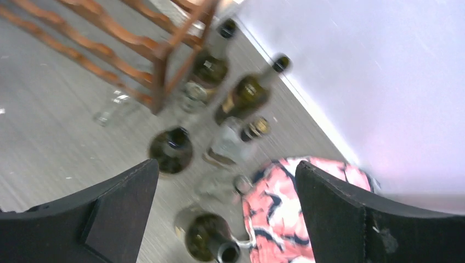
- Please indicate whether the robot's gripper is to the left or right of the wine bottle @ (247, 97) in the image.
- Left.
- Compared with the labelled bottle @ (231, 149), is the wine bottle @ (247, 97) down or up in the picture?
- Up.
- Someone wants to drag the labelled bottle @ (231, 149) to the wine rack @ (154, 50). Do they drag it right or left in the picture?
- Left.
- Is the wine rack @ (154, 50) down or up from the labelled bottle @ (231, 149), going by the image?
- Up.
